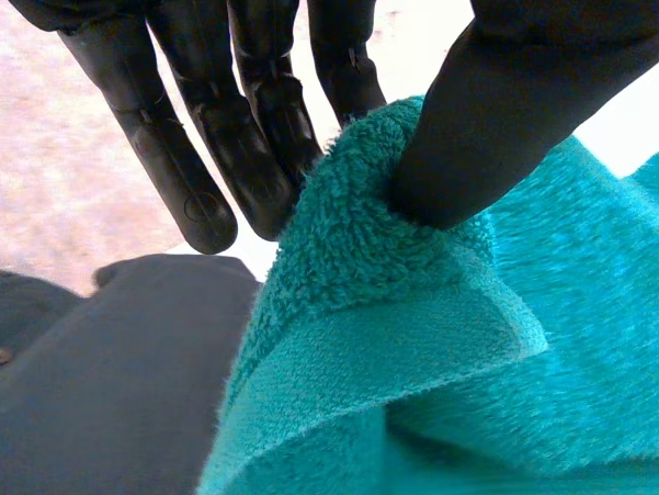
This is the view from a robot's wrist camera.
Input: what depth is pixel column 60, row 107 at
Roughly is fine. Tell me briefly.
Output: It's roughly 21 inches from the lens.
Input: Camera distance of pixel column 206, row 401? Roughly is fine. Tell me briefly.
Output: About 11 inches.
Input: does pixel column 4, row 102 sit closer to the lens than pixel column 122, row 315 does
(yes/no)
Output: No.
Input: depth of pixel column 116, row 427
Roughly is fine. Tell me briefly.
Output: Somewhere near 11 inches.
Input: How far into the scene is pixel column 228, row 362, counting from the camera? Roughly is fine. Tell me briefly.
Output: Around 12 inches.
Input: Let me know the depth of pixel column 37, row 265. Roughly is fine. Tell me briefly.
Output: Around 24 inches.
Input: Measure how far pixel column 122, row 315 and pixel column 60, row 107 are from each other. Roughly is fine. Tell me briefly.
Output: They're about 14 inches apart.
